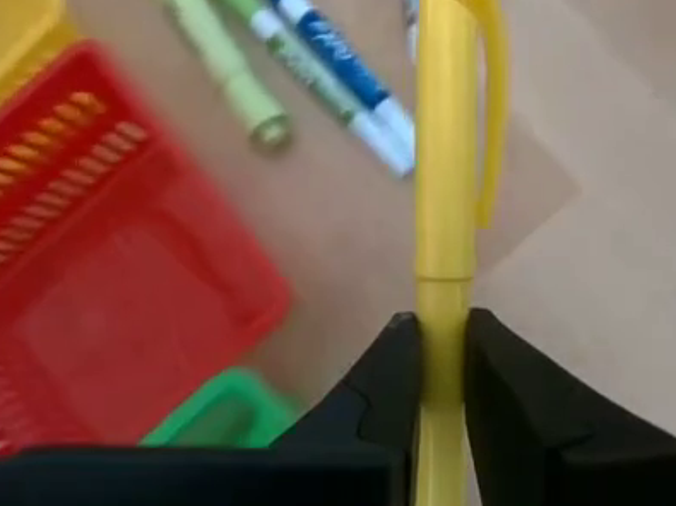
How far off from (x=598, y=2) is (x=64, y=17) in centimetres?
19.1

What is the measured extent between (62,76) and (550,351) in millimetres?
191

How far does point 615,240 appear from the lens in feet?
0.64

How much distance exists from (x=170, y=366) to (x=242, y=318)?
1.36 inches

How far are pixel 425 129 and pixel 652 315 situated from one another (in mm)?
146

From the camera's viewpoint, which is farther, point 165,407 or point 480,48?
point 165,407

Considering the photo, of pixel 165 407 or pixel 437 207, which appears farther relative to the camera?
pixel 165 407

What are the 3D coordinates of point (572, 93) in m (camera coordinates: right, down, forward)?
(0.089, -0.061, 0.202)

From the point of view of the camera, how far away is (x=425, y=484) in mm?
95

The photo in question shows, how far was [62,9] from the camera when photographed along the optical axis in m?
0.18

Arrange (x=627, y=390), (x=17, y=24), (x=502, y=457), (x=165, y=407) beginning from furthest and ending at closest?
1. (x=17, y=24)
2. (x=165, y=407)
3. (x=627, y=390)
4. (x=502, y=457)

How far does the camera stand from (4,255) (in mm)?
235

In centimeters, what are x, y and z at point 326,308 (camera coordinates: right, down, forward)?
(-0.4, 2.1, 21.5)

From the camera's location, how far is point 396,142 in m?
0.21

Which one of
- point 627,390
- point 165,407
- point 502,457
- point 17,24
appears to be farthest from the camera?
point 17,24

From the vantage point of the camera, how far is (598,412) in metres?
0.06

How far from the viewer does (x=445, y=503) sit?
9.6 cm

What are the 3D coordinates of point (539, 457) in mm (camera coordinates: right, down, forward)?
(23, 23, 62)

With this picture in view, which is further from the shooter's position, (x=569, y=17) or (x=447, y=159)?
(x=569, y=17)

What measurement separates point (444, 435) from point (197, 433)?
3.98 inches

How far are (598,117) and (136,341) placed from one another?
0.20 metres

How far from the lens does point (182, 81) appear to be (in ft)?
0.77

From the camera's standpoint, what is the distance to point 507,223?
203 millimetres
